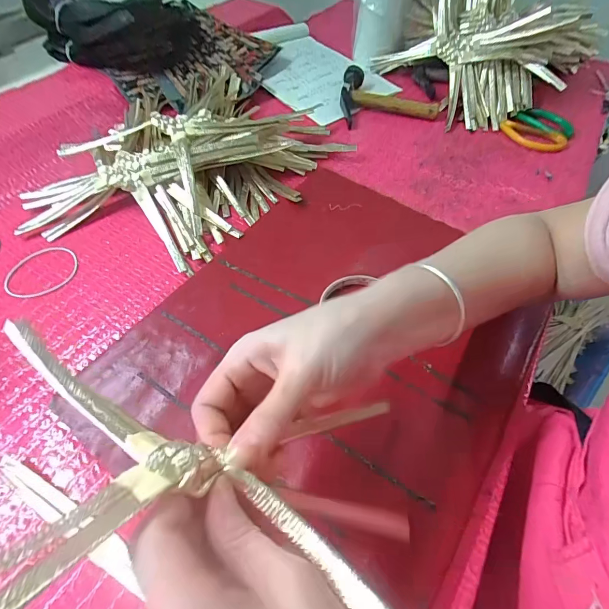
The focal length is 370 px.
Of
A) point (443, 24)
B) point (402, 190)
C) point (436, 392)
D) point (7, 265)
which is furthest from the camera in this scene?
point (443, 24)

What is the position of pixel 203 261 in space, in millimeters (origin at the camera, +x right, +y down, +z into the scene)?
(-111, -48, 409)

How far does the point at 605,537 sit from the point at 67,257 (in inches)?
19.75

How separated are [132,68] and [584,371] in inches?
48.67

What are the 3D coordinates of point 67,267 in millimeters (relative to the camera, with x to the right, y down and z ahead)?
(-255, -40, 400)

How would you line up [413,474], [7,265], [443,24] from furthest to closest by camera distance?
[443,24] → [7,265] → [413,474]

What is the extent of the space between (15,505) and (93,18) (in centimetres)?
64.5

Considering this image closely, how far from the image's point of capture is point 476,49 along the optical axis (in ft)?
1.859

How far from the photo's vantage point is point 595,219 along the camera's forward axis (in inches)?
9.81

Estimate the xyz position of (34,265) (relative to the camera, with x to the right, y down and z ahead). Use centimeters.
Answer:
(-29.2, -4.2, 40.2)

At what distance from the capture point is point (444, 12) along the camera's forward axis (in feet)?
1.851

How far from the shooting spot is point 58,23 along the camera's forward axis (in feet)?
1.869

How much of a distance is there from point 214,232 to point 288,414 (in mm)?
301

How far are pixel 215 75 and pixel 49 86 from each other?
240 millimetres

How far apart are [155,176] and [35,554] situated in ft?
1.208

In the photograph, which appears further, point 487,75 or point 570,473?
point 487,75

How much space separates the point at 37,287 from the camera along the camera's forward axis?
15.19 inches

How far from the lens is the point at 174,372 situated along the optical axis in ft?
1.034

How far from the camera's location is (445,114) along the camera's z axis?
0.593m

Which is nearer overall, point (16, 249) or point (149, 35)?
point (16, 249)

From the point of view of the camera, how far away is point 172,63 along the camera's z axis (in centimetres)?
58.1

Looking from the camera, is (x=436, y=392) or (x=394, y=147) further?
(x=394, y=147)

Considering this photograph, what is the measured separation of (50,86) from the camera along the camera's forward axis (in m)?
0.545
